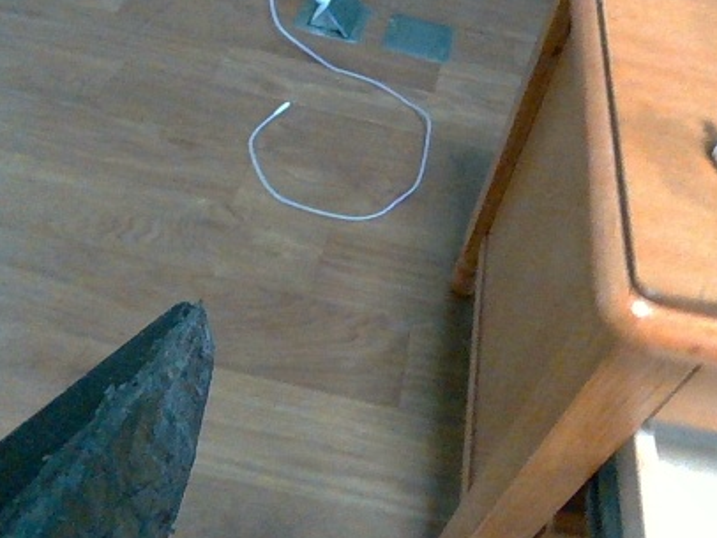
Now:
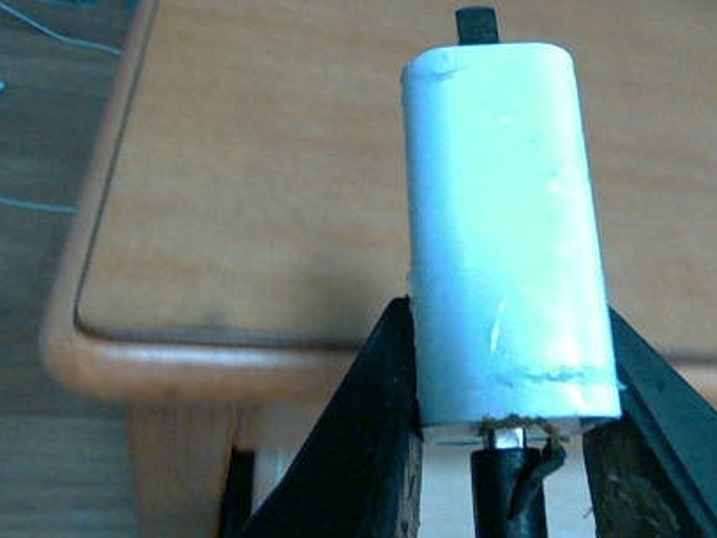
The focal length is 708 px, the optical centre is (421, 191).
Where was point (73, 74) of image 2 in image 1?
[343, 100]
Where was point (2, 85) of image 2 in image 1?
[288, 104]
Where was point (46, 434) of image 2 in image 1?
[325, 407]
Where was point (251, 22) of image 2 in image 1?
[679, 77]
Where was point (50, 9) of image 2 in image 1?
[324, 42]
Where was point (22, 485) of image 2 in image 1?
[306, 447]
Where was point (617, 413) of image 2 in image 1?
on the gripper
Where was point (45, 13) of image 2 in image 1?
[320, 45]
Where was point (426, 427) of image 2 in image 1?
on the gripper
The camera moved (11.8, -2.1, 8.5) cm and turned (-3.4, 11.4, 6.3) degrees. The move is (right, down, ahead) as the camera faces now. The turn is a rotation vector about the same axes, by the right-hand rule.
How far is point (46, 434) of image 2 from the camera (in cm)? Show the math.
Match in image 1: (325, 407)
Lens distortion: small
With the camera's turn undone = (325, 407) rotated by (3.4, -11.4, -6.3) degrees = (202, 388)
Shift in x = 202 − 46 = 156 px
Pixels from centre = 202 − 421 = -219 px
Depth = (focal length × move right − pixels from centre × move ahead) / shift = (708 × 11.8 − (-219) × 8.5) / 156 = (8354.4 − (-1861.5)) / 156 = 10215.9 / 156 = 65.5 cm
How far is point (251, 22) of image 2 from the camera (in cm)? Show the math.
Match in image 1: (679, 77)
Lens distortion: small
With the camera's turn undone = (679, 77) rotated by (3.4, -11.4, -6.3) degrees = (515, 21)
Shift in x = 515 − 251 = 264 px
Pixels from centre = 515 − 421 = 94 px
Depth = (focal length × move right − pixels from centre × move ahead) / shift = (708 × 11.8 − 94 × 8.5) / 264 = (8354.4 − 799) / 264 = 7555.4 / 264 = 28.6 cm
